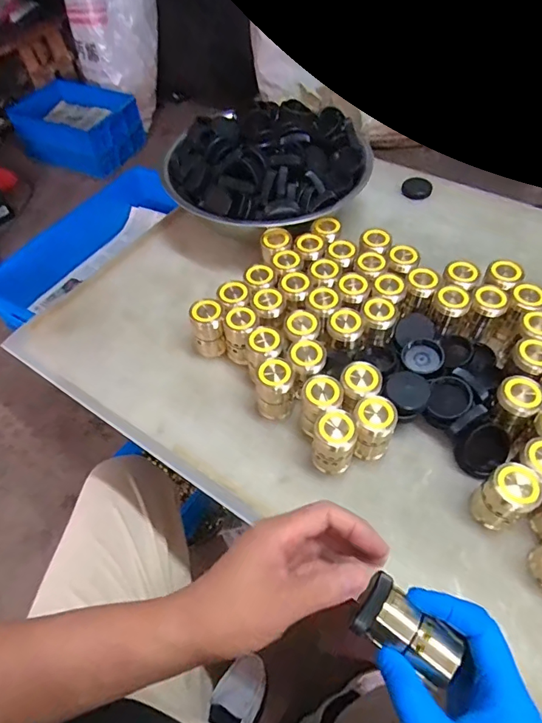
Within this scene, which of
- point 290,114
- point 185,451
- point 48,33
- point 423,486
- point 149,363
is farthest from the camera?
point 48,33

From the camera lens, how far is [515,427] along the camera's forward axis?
44.2 centimetres

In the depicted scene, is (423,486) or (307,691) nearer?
(423,486)

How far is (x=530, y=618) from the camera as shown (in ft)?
1.192

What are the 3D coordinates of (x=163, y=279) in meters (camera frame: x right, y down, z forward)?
(-0.146, -0.111, 0.611)

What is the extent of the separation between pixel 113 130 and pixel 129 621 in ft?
7.351

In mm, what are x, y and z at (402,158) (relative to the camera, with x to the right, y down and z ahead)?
(588, -905, 2018)

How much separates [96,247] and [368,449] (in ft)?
2.959

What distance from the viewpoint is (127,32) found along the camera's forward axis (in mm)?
2045

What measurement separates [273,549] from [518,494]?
21.1 centimetres

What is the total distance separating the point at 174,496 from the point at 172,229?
0.392 metres

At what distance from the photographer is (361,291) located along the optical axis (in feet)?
1.650

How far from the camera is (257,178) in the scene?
546mm

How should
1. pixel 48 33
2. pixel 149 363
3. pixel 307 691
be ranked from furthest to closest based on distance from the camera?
pixel 48 33, pixel 307 691, pixel 149 363

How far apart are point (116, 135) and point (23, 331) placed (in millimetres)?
1867

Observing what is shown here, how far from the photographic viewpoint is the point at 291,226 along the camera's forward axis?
567 millimetres

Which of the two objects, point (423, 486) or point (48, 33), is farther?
point (48, 33)

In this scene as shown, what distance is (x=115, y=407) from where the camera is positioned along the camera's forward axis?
1.619 ft

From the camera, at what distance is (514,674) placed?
0.913ft

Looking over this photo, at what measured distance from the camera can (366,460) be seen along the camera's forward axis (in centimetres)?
45.2

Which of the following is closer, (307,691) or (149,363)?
(149,363)

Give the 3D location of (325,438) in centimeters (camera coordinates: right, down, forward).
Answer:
(4.9, 6.9, 40.4)

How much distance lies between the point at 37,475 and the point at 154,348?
0.966 metres
